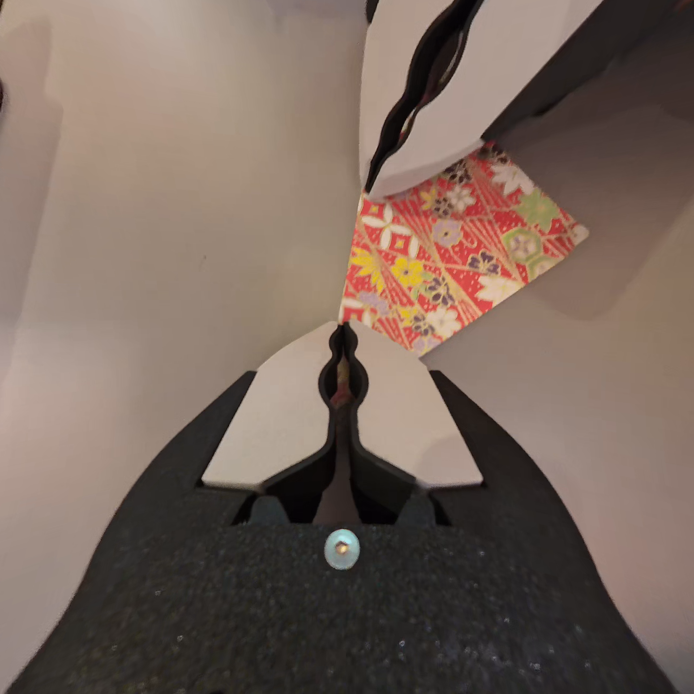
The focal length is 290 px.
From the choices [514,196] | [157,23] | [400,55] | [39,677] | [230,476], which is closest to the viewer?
[39,677]

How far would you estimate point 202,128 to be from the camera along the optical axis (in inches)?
6.82

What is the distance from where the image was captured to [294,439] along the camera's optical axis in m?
0.073

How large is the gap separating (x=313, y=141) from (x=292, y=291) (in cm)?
8.6

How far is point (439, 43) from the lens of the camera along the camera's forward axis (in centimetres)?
10.7

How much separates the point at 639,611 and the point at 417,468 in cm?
13.5

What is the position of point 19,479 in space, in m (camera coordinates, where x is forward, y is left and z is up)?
(0.163, 0.183, -0.074)

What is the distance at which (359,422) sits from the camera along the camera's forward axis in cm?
7.7

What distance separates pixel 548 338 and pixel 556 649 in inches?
4.75

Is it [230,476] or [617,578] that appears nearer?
[230,476]

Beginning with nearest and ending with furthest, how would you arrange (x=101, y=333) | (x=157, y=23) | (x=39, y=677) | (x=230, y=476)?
(x=39, y=677)
(x=230, y=476)
(x=101, y=333)
(x=157, y=23)

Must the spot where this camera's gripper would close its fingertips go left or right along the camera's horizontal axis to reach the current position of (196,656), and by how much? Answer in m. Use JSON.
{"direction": "left", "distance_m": 0.019}

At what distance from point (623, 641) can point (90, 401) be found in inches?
8.65

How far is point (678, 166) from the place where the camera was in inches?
5.19

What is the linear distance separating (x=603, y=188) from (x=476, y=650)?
7.13 inches

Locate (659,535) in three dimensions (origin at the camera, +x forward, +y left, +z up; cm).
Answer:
(11.7, -12.5, -7.5)

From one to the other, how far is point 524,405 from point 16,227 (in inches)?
12.24

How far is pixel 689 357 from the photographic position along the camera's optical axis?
0.123m

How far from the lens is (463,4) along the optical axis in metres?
0.093

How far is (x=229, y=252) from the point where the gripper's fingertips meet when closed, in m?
0.079

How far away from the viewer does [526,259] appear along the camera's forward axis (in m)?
0.137

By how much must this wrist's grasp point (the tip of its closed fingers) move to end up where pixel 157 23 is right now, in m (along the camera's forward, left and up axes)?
(0.044, 0.121, 0.198)

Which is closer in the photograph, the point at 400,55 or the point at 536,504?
the point at 536,504

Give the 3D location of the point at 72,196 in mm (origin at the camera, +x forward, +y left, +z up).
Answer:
(181, 171, 94)

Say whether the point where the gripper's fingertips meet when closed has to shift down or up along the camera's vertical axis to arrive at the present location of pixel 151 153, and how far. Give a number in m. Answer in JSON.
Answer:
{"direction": "up", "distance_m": 0.108}

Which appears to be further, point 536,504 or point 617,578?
point 617,578

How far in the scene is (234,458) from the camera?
68 millimetres
